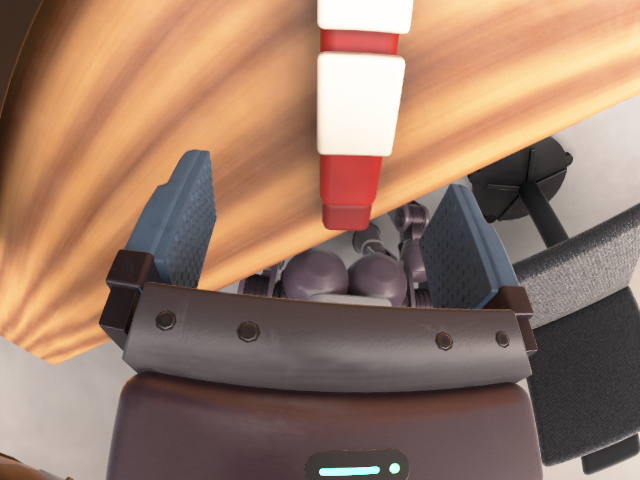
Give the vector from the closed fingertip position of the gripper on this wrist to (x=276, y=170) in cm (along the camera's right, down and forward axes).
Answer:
(-3.0, -2.6, 6.0)

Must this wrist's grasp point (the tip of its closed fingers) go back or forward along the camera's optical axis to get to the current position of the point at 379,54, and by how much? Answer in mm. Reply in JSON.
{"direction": "back", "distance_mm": 18}

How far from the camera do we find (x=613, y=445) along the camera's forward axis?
0.543 m

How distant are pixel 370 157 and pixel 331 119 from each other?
34 mm

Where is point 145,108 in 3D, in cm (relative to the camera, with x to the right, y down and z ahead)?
(-10.0, -7.5, 15.3)

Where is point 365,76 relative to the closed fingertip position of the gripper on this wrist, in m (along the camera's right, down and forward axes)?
(0.015, -0.050, -0.014)

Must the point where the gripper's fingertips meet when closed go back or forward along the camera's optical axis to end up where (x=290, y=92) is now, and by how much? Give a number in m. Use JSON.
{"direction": "forward", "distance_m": 0.021}

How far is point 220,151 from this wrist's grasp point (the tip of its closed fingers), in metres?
0.087

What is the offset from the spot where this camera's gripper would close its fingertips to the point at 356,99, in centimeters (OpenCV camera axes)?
(1.2, -4.3, -0.6)

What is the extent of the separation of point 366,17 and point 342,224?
0.121 meters

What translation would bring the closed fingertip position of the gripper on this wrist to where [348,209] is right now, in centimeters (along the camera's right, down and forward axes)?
(1.3, -0.1, 5.4)

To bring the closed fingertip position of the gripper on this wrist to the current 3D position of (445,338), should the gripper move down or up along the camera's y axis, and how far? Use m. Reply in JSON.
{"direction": "down", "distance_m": 0.039}

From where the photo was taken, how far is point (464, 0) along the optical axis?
0.109m

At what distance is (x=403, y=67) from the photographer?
113mm

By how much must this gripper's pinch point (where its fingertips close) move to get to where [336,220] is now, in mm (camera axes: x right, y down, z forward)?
(7, 5, 61)

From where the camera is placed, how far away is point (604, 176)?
40.22 inches

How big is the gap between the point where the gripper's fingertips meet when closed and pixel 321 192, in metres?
0.050

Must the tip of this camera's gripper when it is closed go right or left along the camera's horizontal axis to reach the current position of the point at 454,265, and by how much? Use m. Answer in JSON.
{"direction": "right", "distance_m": 0.047}

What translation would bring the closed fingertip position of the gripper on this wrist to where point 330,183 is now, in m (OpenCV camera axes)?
(0.002, -0.014, 0.040)

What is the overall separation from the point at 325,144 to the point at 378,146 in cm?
2.5
